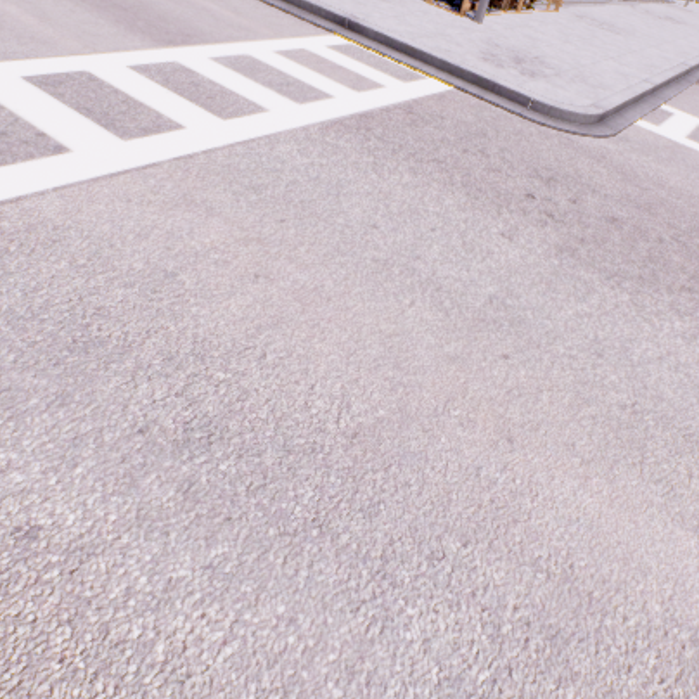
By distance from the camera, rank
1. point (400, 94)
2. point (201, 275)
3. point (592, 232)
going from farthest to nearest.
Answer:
point (400, 94)
point (592, 232)
point (201, 275)

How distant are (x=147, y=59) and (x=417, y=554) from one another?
7.88 m

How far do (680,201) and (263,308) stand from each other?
7.17 meters

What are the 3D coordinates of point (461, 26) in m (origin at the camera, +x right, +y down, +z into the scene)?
(2.74, -7.78, 13.29)

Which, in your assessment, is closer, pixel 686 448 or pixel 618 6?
pixel 686 448

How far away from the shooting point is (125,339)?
392cm

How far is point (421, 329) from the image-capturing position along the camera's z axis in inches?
182

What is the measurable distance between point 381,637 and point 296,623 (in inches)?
16.8

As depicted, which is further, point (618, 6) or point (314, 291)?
point (618, 6)

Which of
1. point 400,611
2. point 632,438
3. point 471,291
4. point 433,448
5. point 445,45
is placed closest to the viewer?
point 400,611

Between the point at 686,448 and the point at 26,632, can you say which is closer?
the point at 26,632

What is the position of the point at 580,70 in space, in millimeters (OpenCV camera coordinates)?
(5373, -6446, 12546)

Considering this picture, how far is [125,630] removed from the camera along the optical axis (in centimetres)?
257

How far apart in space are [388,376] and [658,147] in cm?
909

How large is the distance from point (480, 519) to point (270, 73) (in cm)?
778

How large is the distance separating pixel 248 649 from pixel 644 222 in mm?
7246

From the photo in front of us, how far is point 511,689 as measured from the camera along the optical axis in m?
2.65

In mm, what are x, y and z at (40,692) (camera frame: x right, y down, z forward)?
(-1261, 1415, 2345)

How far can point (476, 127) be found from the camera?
8.83 meters

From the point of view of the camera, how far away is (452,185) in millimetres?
6934

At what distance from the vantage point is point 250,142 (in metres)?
6.68

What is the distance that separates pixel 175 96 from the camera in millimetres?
7263

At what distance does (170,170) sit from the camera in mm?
5801
